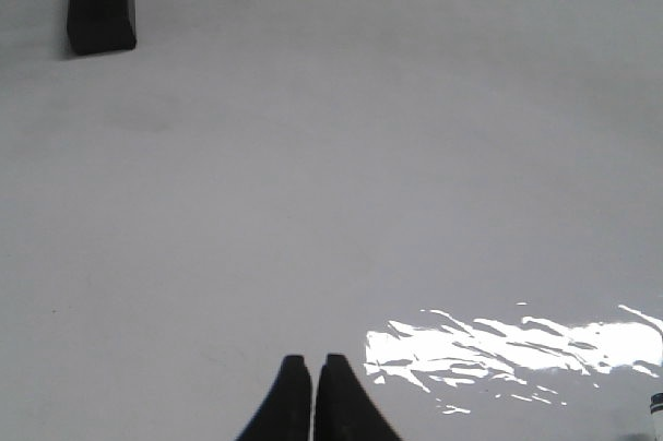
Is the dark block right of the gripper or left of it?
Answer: For the dark block, it's left.
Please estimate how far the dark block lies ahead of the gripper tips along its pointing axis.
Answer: 0.352 m more.
